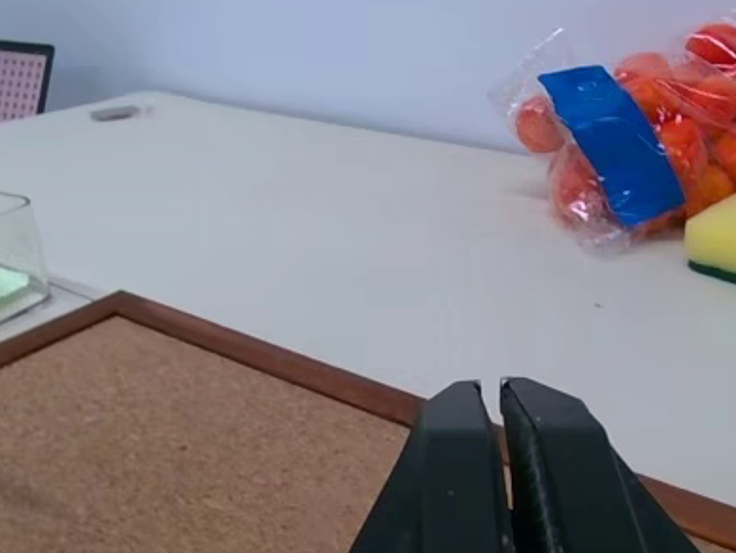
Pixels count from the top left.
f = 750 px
Please report the distance between the lens and the surface at (735,489).
Answer:
24.4 centimeters
How far would I have to move to get from the surface at (131,385) to the surface at (735,489) in a straight line?
Answer:
23.3 centimeters
Could you estimate how far the surface at (642,246) is from the camera?
Answer:
45.2 centimeters
Find the distance between the surface at (584,414) and the camera.
Answer:
7.9 centimeters
Need depth of the surface at (131,385) from the camera.
Answer:
30.6 centimeters
What's the camera's distance to the surface at (546,234)?
Answer:
47.3 centimeters
Is the camera closer to the surface at (602,276) than to the surface at (140,38)? True or false?
Answer:
true
